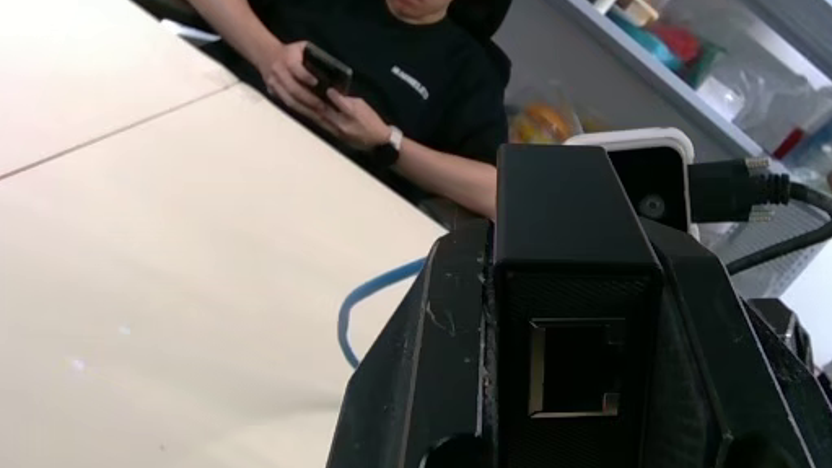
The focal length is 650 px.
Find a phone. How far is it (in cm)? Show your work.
Location: (326, 69)
Opposite edges: (302, 60), (347, 90)
Apparent size = √((347 − 302)² + (90 − 60)²) = 54 px
Real size ≈ 7.1 cm
Distance from the camera = focal length × real size ÷ apparent size = 650 × 7.1 ÷ 54 = 85.5 cm
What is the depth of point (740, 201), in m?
0.184
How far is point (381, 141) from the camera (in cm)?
97.4
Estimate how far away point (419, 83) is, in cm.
111.8
